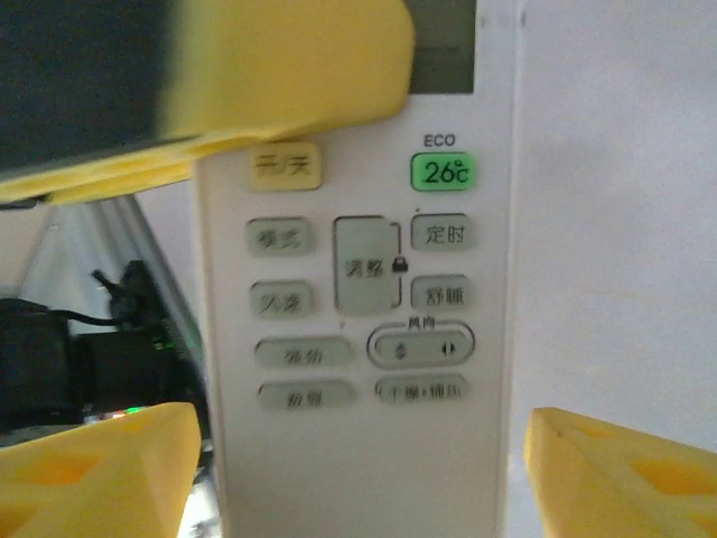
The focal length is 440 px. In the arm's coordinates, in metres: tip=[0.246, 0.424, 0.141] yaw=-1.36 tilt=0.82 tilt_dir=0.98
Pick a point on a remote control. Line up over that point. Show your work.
Remote control: at (359, 450)
Spot straight below the gripper: (362, 426)
Gap right in the image ≈ 0.010 m
Gap up in the image ≈ 0.001 m
Image right, in the arm's axes = (cos(yaw), sin(yaw)) = (cos(-1.36), sin(-1.36)) = (0.209, -0.978)
Image up, in the arm's axes = (-sin(yaw), cos(yaw)) = (0.978, 0.209)
Move = gap right × image right + gap up × image up = 0.010 × (0.209, -0.978) + 0.001 × (0.978, 0.209) = (0.003, -0.010) m
Goal = tip + move = (0.246, 0.424) + (0.003, -0.010) = (0.249, 0.414) m
Length of the move = √(0.003² + (-0.010)²) = 0.010 m
Lined up to begin with (within 0.02 m)? 0.010 < 0.02, so yes
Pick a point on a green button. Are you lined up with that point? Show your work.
Green button: at (443, 170)
Spot straight below the gripper: (362, 426)
Gap right in the image ≈ 0.027 m
Gap up in the image ≈ 0.046 m
Image right, in the arm's axes = (cos(yaw), sin(yaw)) = (cos(-1.36), sin(-1.36)) = (0.209, -0.978)
Image up, in the arm's axes = (-sin(yaw), cos(yaw)) = (0.978, 0.209)
Move = gap right × image right + gap up × image up = 0.027 × (0.209, -0.978) + 0.046 × (0.978, 0.209) = (0.051, -0.017) m
Goal = tip + move = (0.246, 0.424) + (0.051, -0.017) = (0.297, 0.407) m
Length of the move = √(0.051² + (-0.017)²) = 0.054 m
Lined up (within 0.02 m)? 0.054 ≥ 0.02, so no
